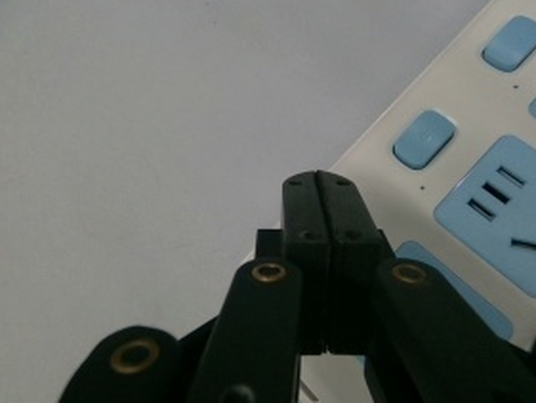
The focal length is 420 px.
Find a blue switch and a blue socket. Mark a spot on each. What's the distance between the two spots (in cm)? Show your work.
Blue switch: pixel (424, 140), depth ~ 12.1 cm
Blue socket: pixel (527, 212), depth ~ 11.0 cm
Gap in the image plane ~ 3.1 cm
Depth gap = 12.1 - 11.0 = 1.1 cm
Total distance = sqrt(gap in the image plane**2 + depth gap**2) = sqrt(3.1**2 + 1.1**2) = 3.3 cm
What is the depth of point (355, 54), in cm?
16.6
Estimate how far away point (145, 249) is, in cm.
16.3
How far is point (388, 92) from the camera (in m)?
0.16
